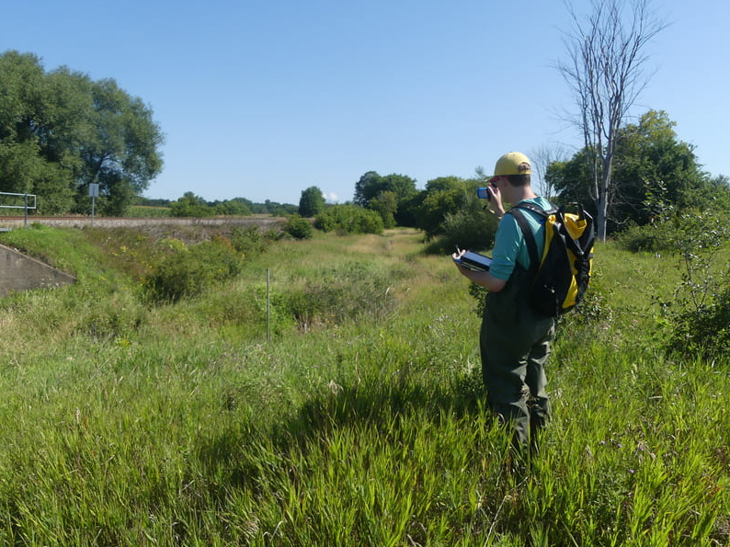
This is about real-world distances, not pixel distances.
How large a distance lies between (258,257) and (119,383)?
23.2m

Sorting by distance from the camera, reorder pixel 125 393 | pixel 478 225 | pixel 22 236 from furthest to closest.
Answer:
pixel 478 225
pixel 22 236
pixel 125 393

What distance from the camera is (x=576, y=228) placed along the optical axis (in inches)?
107

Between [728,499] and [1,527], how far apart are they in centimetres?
361

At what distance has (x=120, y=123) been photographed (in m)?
42.0

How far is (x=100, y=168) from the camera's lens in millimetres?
42123

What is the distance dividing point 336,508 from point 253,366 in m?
3.25

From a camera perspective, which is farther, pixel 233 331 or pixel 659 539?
pixel 233 331

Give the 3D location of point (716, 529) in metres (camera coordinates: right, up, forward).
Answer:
(1.50, -1.09, 2.13)

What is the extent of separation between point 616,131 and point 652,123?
8.70m

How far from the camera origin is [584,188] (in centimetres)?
3122

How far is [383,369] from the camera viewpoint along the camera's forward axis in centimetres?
369

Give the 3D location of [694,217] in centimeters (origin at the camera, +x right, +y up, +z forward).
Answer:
(350, 60, 517)

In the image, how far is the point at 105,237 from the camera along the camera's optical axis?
21591 mm

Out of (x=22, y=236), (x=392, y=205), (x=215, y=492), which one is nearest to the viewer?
(x=215, y=492)

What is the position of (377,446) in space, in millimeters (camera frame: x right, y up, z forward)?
(63, -919, 2575)

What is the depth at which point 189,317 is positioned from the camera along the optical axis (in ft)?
41.9

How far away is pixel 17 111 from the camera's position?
28.6m

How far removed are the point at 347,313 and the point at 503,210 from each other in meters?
10.0

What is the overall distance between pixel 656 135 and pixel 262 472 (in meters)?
35.9

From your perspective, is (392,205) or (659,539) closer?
(659,539)

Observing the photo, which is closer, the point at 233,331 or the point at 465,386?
the point at 465,386

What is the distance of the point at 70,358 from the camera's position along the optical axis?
267 inches
